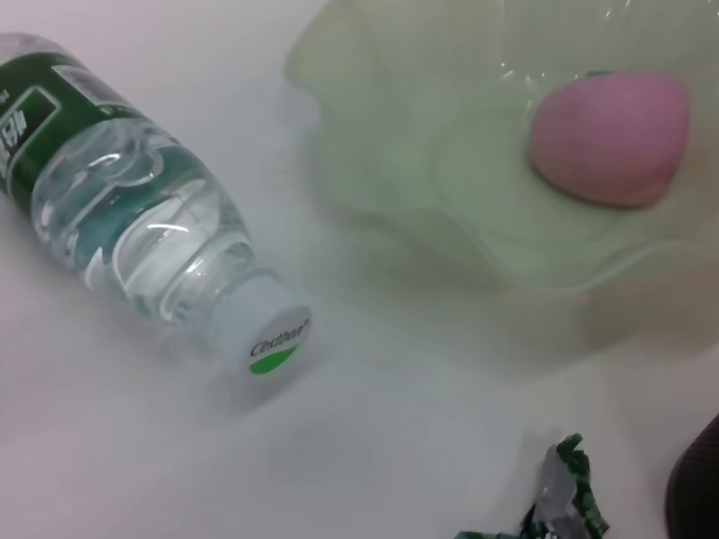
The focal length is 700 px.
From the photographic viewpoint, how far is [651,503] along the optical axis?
230mm

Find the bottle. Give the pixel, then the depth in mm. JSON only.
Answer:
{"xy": [134, 211], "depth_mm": 234}

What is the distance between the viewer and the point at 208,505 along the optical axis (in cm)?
22.3

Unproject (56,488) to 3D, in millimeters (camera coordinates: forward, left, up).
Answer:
(224, 95, -69)

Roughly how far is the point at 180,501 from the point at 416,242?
5.49 inches

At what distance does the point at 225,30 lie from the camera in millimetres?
397

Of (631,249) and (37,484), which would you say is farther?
(631,249)

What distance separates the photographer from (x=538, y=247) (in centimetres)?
29.6

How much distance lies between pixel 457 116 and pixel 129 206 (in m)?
0.173

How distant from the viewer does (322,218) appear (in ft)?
1.007

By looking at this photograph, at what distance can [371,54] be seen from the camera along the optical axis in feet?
1.054

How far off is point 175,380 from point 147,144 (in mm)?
83

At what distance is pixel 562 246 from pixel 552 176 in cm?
3.3

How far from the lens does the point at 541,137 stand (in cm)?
31.4

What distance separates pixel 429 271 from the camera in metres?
0.289

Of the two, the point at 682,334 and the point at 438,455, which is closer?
the point at 438,455

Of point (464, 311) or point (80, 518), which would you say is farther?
point (464, 311)

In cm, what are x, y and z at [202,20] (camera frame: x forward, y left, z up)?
(40.2, 8.9, 14.1)
